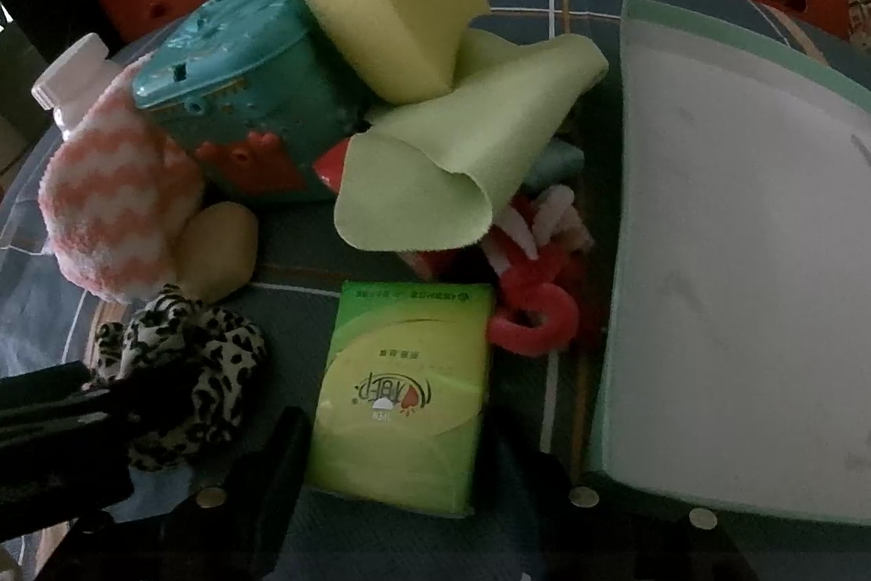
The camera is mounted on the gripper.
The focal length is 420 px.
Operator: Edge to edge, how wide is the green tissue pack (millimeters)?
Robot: around 43 mm
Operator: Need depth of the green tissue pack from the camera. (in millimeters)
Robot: around 106 mm
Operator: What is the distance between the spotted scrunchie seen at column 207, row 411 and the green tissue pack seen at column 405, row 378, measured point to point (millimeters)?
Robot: around 61 mm
